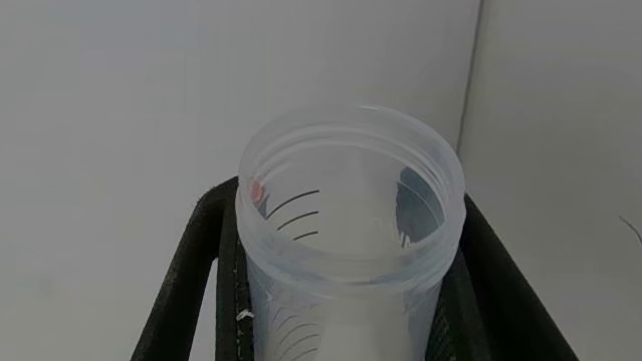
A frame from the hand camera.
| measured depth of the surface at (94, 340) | 34.2 cm |
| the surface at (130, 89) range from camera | 27.1 cm |
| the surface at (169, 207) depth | 31.3 cm |
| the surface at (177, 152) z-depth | 29.8 cm |
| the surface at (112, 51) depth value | 25.9 cm |
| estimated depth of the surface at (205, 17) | 26.8 cm |
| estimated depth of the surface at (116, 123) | 27.7 cm |
